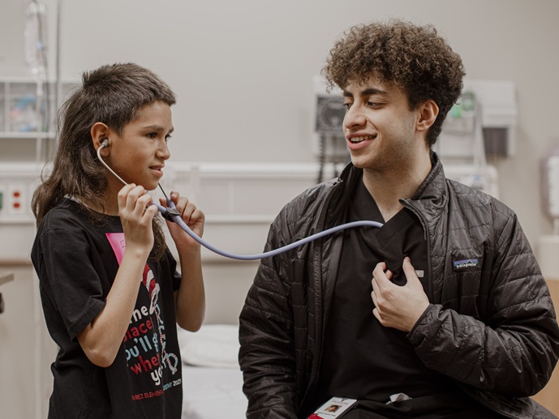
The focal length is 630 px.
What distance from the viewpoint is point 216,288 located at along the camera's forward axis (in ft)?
9.17

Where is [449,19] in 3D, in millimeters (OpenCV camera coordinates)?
(787, -883, 2990)

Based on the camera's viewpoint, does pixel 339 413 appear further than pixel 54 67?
No

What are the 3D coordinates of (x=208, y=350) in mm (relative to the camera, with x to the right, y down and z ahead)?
(-270, 533, 2383)

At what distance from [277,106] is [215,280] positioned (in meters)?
0.82

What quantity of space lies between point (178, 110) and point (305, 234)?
1398mm

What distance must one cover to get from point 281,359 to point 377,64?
74 centimetres

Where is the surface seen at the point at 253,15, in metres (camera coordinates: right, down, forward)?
(-0.12, -0.86, 2.82)

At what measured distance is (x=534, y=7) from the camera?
3.07m

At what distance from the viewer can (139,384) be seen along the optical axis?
122 cm

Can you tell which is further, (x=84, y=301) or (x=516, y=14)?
(x=516, y=14)

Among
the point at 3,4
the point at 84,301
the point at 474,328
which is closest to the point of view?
the point at 84,301

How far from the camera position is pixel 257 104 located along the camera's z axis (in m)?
2.84

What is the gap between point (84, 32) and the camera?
2.68 meters

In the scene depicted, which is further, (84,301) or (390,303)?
(390,303)

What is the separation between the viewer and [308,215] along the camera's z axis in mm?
1599

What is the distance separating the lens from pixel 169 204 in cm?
140

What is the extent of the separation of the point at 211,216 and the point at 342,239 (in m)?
1.28

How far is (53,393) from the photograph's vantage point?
4.01 feet

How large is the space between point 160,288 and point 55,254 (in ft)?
0.84

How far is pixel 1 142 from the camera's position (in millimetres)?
2628

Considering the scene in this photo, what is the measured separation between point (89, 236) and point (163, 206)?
20cm

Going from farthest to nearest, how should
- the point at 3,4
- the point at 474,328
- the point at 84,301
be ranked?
the point at 3,4 → the point at 474,328 → the point at 84,301
